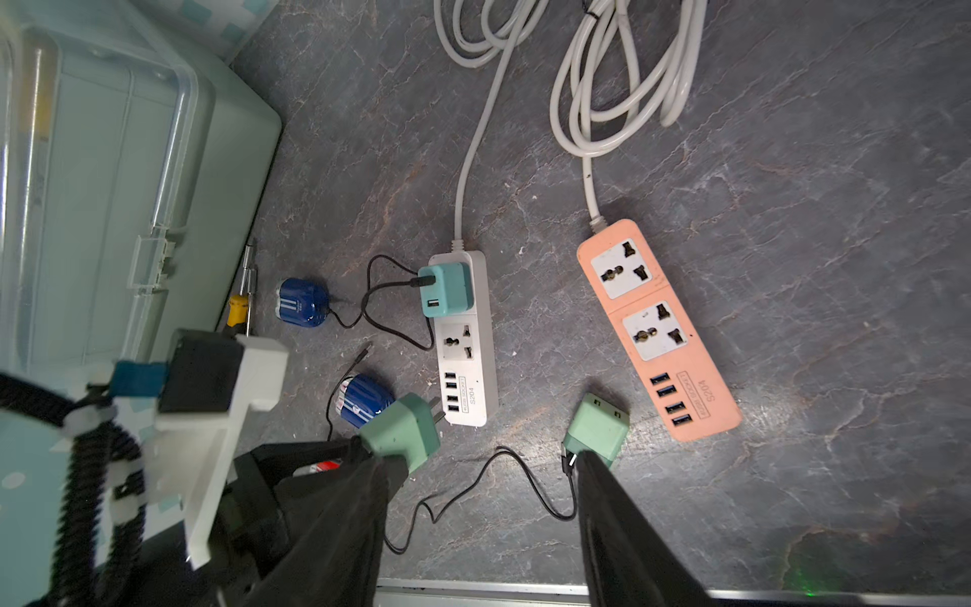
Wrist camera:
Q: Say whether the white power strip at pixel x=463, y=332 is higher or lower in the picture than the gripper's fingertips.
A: Higher.
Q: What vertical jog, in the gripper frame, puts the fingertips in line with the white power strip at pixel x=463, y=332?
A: 8.9cm down.
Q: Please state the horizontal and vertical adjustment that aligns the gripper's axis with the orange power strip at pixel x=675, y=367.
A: 14.6cm to the right / 7.0cm down.
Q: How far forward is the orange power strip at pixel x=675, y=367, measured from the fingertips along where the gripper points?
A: ~14.1cm.
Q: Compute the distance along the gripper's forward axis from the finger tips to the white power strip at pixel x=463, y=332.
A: ~21.7cm.
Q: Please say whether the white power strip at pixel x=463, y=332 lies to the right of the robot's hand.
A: No.
